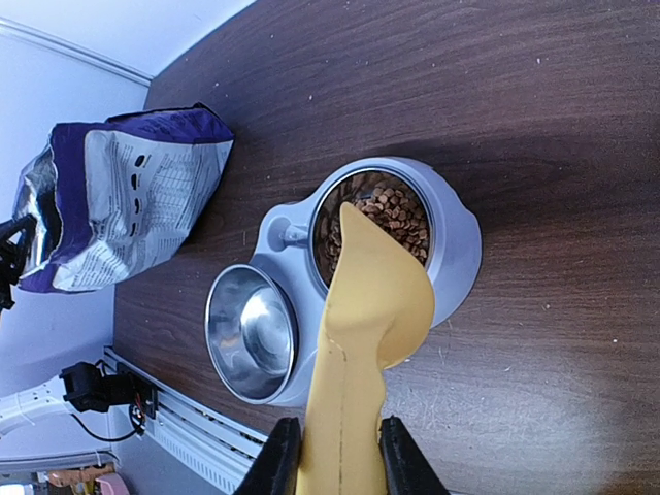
Input: Camera-to-spot at <575, 207> range? Answer in a sentence.
Output: That's 22.6 centimetres.
Input: I'm trying to tell which is farther from the camera, the spot at <571, 56> or the spot at <109, 480>. Tell me briefly.
Output: The spot at <109, 480>, by depth.
Input: Looking at this photo, what's the depth of the spot at <334, 216>? Answer in a sentence.
Output: The camera is 31.3 centimetres from the spot at <334, 216>.
Input: Give me the direct distance from the spot at <575, 207> to the spot at <348, 243>. Answer in a sentence.
Output: It comes to 20.1 centimetres.
Input: how much further back is the spot at <596, 389> compared to the spot at <348, 243>
Tell me briefly.
Output: 5.2 centimetres more distance.
